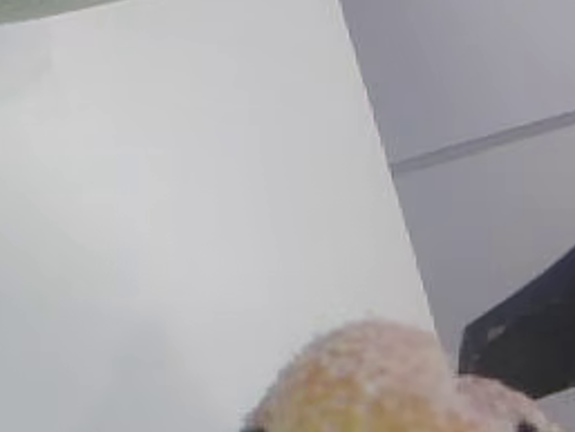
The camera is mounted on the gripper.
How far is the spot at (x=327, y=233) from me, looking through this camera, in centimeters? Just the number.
65.7
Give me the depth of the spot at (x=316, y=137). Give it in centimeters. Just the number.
67.6
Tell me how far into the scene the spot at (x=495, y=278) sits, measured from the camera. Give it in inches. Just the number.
38.2
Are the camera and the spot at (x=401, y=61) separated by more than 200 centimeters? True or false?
False.
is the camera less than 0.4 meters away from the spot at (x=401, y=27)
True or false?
False.
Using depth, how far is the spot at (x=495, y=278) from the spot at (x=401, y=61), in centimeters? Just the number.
21.3
